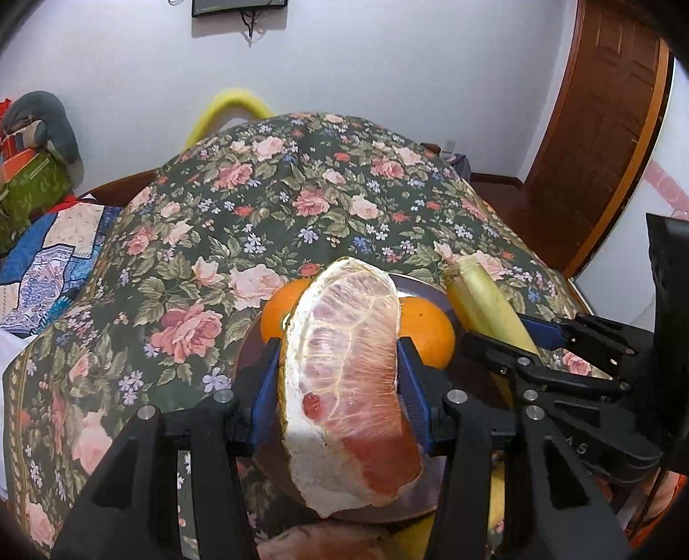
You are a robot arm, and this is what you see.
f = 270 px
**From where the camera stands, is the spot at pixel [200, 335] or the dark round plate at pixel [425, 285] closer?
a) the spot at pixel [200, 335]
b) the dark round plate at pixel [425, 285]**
a

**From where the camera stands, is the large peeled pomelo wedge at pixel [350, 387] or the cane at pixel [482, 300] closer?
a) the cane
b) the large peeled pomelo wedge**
b

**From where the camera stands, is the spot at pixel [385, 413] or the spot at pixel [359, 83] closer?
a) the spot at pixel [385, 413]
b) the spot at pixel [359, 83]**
a

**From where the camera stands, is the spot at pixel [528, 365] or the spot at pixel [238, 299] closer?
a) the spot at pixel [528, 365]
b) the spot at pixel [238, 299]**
a

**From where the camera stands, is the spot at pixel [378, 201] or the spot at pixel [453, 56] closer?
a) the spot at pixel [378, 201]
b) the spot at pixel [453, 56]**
a

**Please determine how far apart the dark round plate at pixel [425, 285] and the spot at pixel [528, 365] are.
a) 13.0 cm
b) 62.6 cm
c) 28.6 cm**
a

